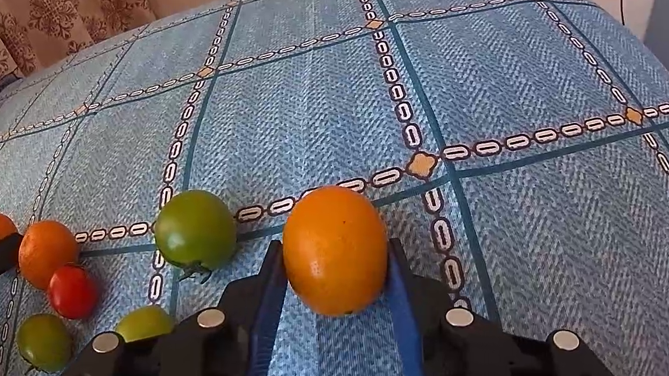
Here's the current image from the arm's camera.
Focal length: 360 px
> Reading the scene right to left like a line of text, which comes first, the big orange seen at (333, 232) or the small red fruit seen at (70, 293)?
the big orange
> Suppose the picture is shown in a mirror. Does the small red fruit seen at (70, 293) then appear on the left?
no
